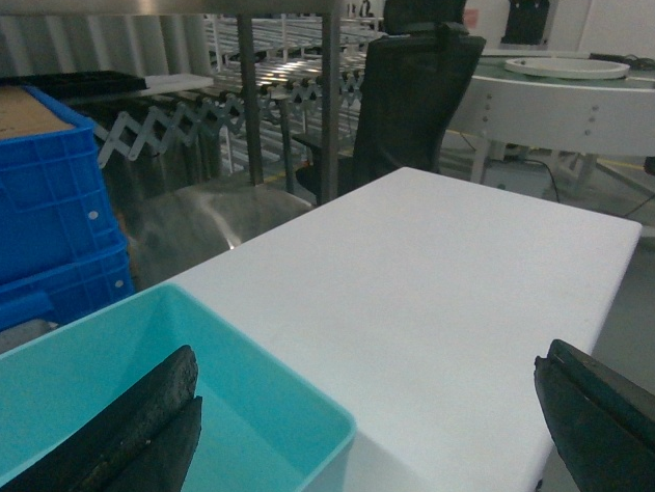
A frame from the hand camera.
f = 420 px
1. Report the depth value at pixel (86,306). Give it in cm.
56.9 cm
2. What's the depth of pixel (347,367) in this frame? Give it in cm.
43.9 cm
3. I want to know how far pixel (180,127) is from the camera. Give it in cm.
160.6 cm
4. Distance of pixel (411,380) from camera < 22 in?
Yes
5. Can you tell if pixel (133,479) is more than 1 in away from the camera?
Yes
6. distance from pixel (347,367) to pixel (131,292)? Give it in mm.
357 mm
